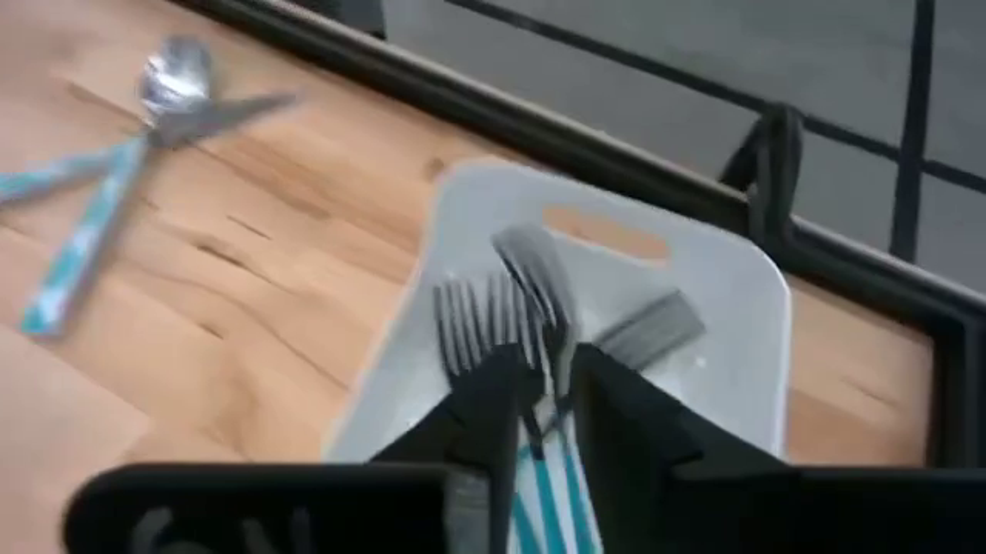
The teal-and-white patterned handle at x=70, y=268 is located 10.2 inches from the end effector's fingertips.
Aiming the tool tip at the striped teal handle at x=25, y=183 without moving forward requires 10.5 inches to the left and 0.4 inches up.
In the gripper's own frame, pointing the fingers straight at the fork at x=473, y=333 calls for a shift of 0.9 inches to the left and 1.9 inches down.
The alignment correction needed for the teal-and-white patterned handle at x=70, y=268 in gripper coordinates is 8.8 inches to the left and 1.0 inches down.
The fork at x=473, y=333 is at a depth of 9.1 inches.
